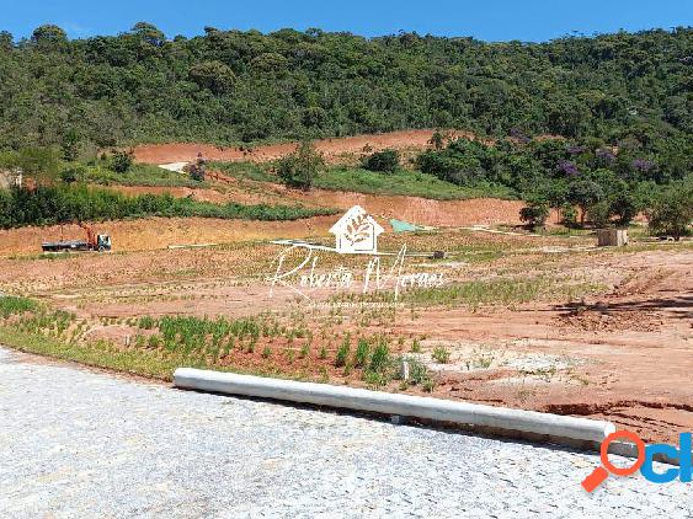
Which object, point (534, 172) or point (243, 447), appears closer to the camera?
point (243, 447)

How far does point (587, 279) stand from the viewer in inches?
887

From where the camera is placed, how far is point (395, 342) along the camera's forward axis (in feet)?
41.5

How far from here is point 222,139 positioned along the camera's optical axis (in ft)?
244

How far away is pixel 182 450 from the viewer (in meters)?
7.00

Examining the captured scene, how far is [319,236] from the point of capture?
150 ft

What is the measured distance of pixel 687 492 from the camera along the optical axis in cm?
542

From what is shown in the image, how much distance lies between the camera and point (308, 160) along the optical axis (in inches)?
2424

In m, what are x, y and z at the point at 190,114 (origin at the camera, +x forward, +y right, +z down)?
(79.73, -16.59, -15.36)

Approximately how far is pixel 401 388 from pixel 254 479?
3497 millimetres

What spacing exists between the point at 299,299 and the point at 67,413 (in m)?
12.7

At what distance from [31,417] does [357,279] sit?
19330 mm

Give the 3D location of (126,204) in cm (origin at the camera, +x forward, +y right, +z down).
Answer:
(4642, -1359, -338)

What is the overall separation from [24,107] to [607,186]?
50633mm

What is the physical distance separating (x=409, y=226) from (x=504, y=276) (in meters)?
23.7

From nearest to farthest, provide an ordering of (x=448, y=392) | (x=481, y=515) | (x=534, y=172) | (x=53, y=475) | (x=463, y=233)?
1. (x=481, y=515)
2. (x=53, y=475)
3. (x=448, y=392)
4. (x=463, y=233)
5. (x=534, y=172)

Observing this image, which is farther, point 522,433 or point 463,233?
point 463,233

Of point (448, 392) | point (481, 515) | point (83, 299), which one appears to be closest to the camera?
point (481, 515)

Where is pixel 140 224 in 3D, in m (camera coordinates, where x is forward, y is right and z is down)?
(44.73, -12.22, -2.09)

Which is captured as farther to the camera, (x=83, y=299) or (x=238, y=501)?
(x=83, y=299)

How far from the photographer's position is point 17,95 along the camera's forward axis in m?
69.2

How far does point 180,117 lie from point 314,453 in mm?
76480

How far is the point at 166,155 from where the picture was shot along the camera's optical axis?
216 feet
